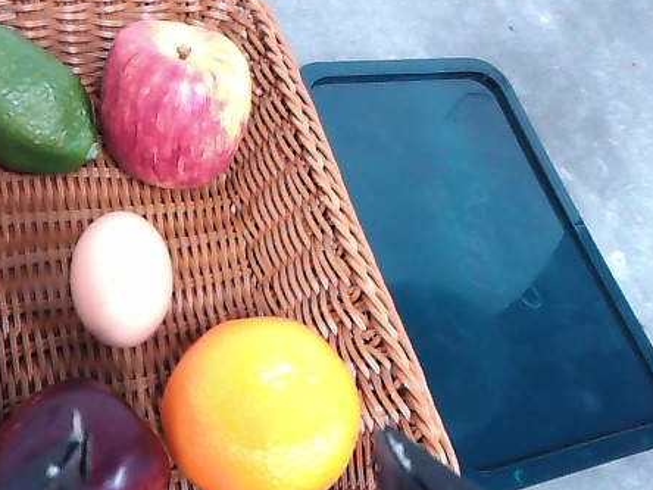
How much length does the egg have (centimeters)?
~5.9 cm

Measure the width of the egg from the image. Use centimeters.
~4.2 cm

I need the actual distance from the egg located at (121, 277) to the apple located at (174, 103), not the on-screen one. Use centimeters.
~7.9 cm

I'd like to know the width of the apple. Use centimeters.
~6.8 cm

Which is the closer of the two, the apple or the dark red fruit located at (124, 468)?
The dark red fruit

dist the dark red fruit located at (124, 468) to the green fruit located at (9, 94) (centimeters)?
~16.7 cm

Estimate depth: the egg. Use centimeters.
~27.1 cm

